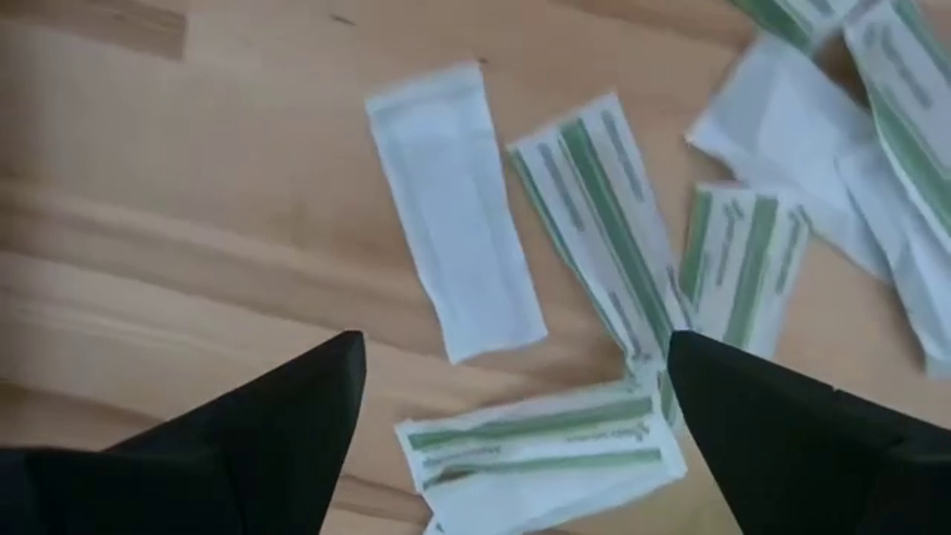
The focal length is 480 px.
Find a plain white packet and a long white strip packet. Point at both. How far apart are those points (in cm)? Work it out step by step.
Plain white packet: at (431, 119), depth ≈ 13.7 cm
Long white strip packet: at (748, 238), depth ≈ 14.6 cm
Difference across the image ≈ 10.1 cm
Depth difference = 14.6 - 13.7 = 0.9 cm
Total distance = sqrt(difference across the image^2 + depth difference^2) = sqrt(10.1^2 + 0.9^2) = 10.1 cm
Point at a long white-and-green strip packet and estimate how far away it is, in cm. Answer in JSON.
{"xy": [575, 161], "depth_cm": 14.0}
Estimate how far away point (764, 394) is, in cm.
7.7
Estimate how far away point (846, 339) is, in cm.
15.5
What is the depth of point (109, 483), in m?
0.041
